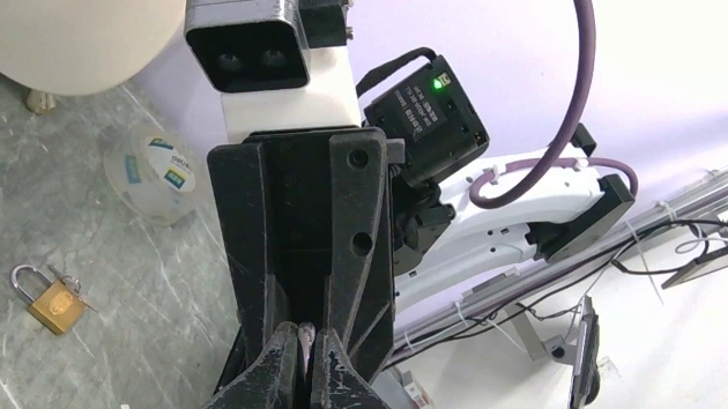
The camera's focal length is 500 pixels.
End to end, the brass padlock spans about 62 mm.
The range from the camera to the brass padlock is 384 mm.
